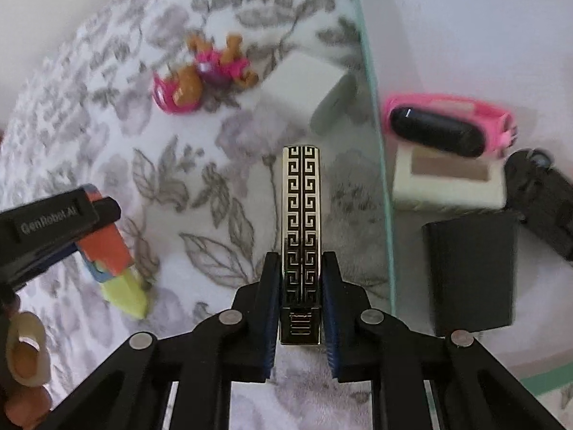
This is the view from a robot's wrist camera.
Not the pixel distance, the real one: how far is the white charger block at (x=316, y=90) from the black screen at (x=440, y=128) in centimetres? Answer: Roughly 7.3 cm in a straight line.
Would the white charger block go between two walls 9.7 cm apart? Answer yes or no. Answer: Yes.
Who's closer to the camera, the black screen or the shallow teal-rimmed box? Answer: The black screen is the nearer one.
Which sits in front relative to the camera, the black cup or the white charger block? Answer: The black cup is nearer the lens.
